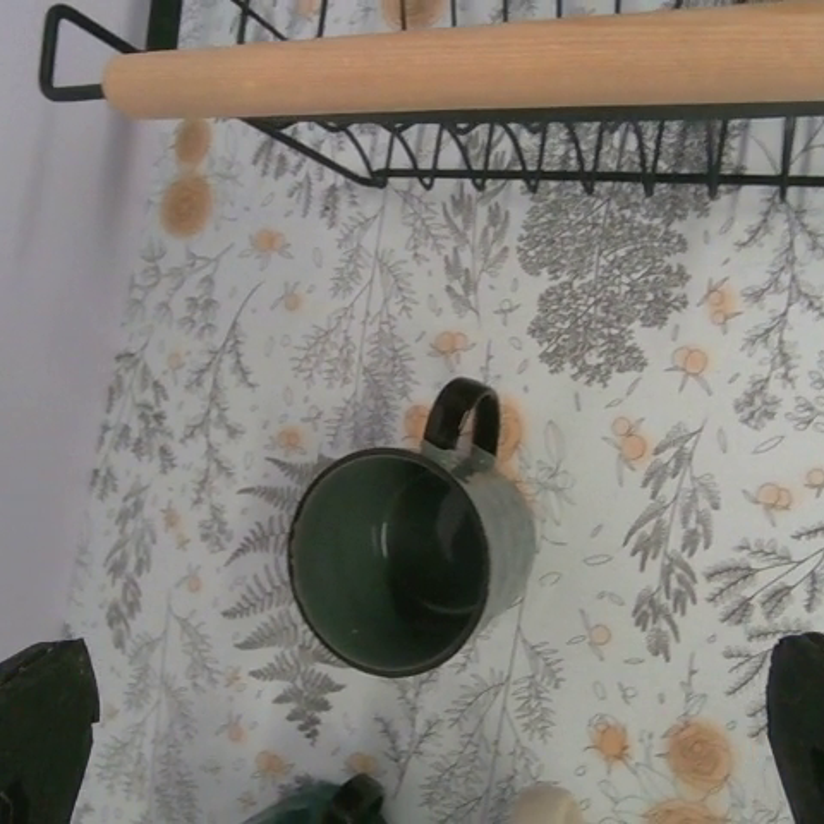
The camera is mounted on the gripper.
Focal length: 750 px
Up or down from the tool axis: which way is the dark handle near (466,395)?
down
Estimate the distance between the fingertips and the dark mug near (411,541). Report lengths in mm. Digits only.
282
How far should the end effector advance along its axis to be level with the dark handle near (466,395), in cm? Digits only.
20.4
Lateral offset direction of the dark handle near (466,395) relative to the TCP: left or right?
right
